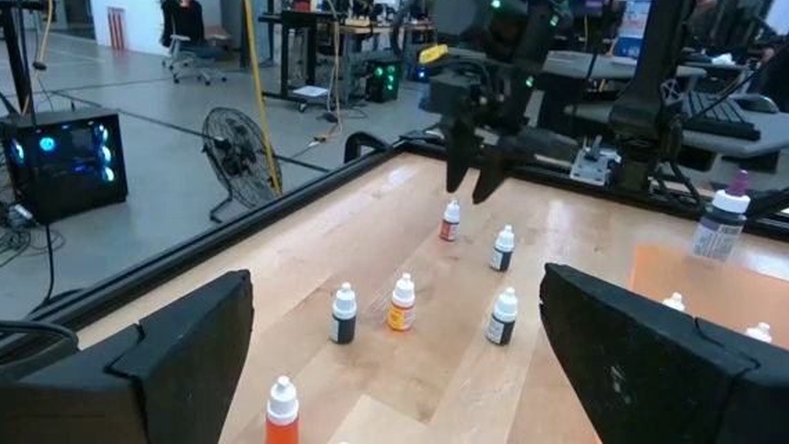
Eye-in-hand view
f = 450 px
Relative to the orange bottle at [283, 408], is the gripper positioned on the left or the right in this image?
Answer:
right
From the viewpoint of the camera, is the orange bottle at [283, 408] to the right or left of the tiny white-capped bottle at [504, 245]?
Answer:
left
For the orange bottle at [283, 408] to reach the tiny white-capped bottle at [504, 245], which vertical direction in the image does it need to move?
Answer:
up
For the orange bottle at [283, 408] to reach the tiny white-capped bottle at [504, 245], which depth direction relative to the camera is needed: farther or closer?
Answer:
farther
In this photo, with respect to the small food coloring bottle at [402, 293], does the orange bottle at [283, 408] appear left or right?
Answer:
left
